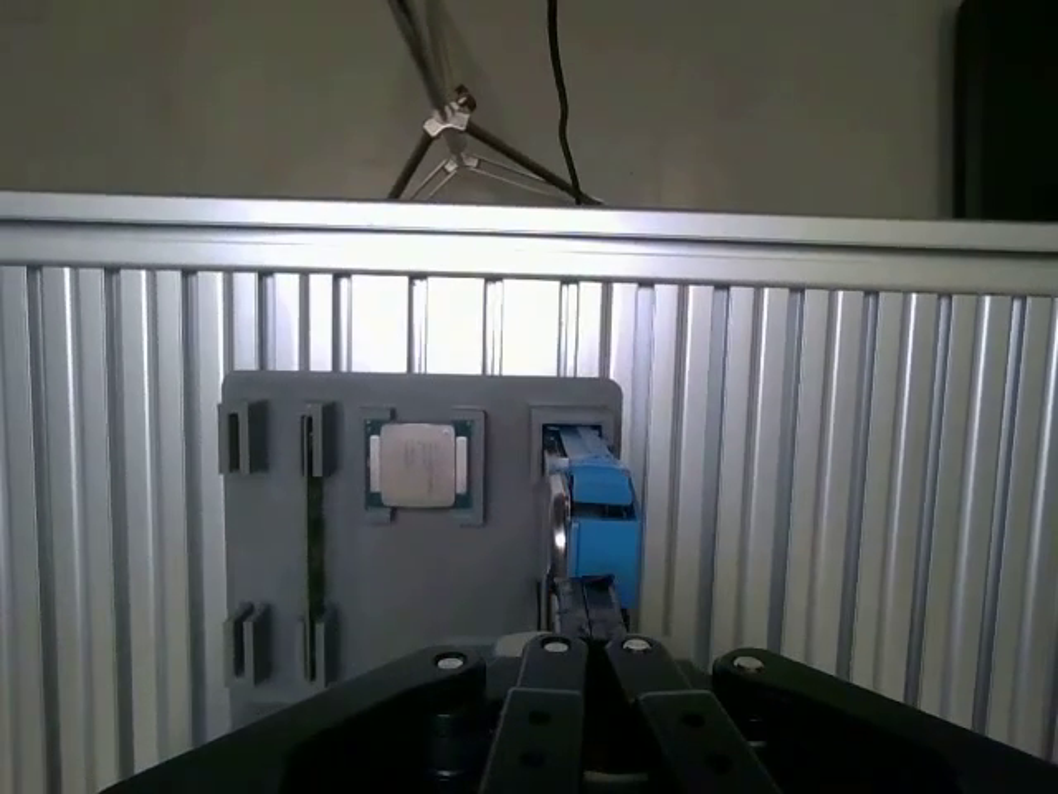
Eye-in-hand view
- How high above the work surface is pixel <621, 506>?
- 6in
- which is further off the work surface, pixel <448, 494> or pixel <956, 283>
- pixel <448, 494>
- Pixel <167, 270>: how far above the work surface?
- 0in
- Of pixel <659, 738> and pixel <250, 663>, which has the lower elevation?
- pixel <250, 663>
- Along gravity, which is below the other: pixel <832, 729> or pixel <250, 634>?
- pixel <250, 634>
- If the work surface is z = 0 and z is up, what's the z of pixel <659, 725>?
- 10in
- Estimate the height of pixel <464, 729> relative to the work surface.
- 10in
